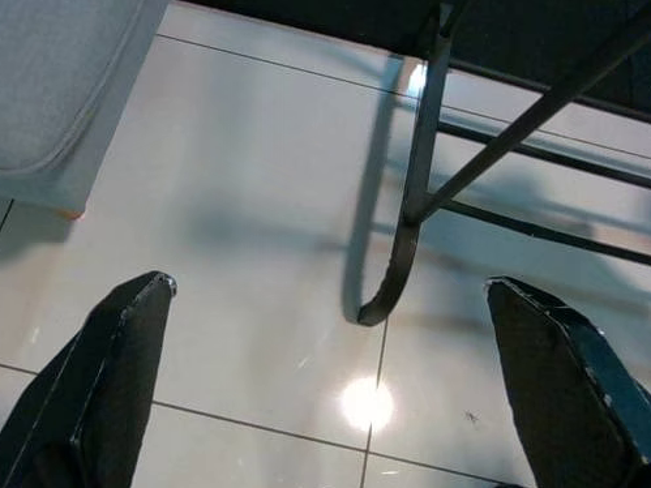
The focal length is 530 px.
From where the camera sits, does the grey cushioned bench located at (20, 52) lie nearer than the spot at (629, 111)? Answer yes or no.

yes

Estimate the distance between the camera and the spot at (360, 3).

approximately 88.7 cm

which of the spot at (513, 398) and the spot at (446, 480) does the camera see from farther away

the spot at (446, 480)

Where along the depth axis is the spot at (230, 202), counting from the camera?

approximately 71.9 cm

